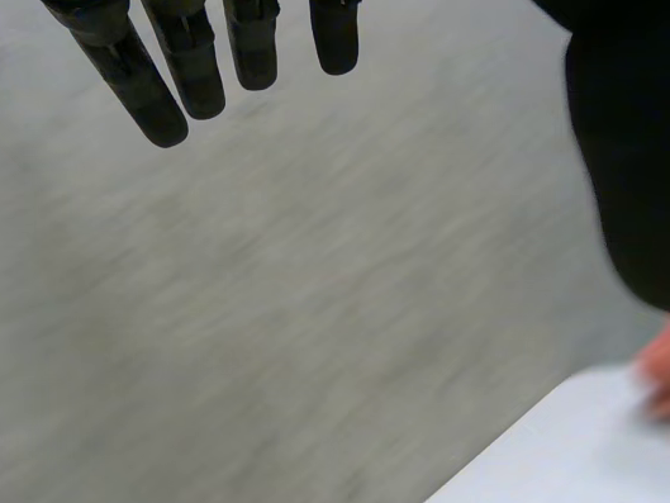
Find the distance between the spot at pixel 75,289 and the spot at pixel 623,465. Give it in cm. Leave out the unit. 58.8
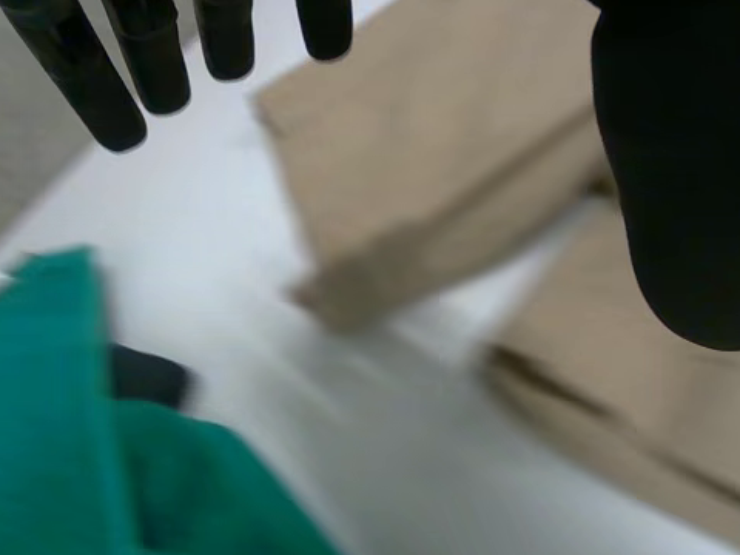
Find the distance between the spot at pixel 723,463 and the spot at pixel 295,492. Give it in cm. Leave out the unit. 16.6
